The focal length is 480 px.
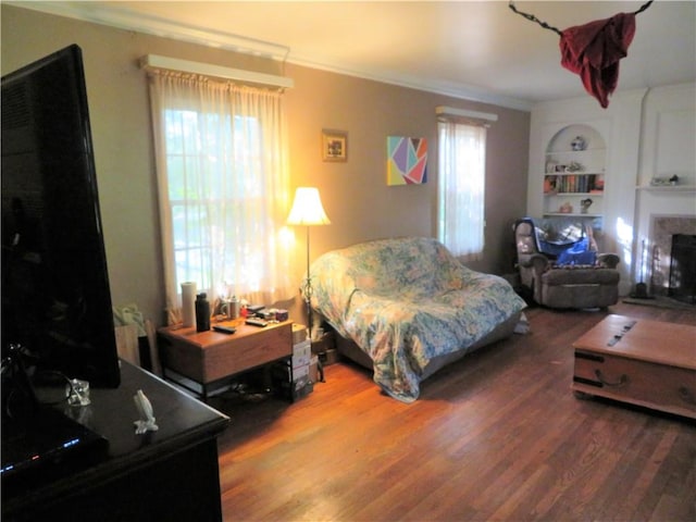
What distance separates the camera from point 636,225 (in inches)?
225

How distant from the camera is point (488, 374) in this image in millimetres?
3562

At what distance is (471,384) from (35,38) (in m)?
3.31

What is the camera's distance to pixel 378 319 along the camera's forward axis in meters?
3.27

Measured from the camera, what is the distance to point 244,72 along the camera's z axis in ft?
10.6

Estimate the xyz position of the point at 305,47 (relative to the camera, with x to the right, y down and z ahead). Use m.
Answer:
(-0.31, -1.54, 3.48)

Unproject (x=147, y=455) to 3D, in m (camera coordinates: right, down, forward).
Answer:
(-0.36, 0.34, 0.86)

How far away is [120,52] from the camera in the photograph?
2.77 m

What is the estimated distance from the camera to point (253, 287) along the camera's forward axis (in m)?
3.46

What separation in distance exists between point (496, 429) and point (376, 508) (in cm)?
100

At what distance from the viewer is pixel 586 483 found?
223cm

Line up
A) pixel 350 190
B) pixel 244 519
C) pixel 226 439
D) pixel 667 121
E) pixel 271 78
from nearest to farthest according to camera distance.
pixel 244 519 → pixel 226 439 → pixel 271 78 → pixel 350 190 → pixel 667 121

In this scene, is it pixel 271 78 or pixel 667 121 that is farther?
pixel 667 121

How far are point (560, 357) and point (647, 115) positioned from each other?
3.37 metres

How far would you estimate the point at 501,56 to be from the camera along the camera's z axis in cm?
387

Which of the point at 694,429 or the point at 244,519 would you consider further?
the point at 694,429

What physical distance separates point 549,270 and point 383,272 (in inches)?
89.0

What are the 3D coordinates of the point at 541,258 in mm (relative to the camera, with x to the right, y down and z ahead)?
(2092, -29, 5246)

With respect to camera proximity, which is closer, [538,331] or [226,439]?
[226,439]

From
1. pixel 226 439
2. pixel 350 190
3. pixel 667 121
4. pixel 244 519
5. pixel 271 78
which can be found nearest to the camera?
pixel 244 519

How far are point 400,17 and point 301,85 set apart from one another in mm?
1030

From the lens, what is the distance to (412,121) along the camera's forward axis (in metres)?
4.65

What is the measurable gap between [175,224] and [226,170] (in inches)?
19.6
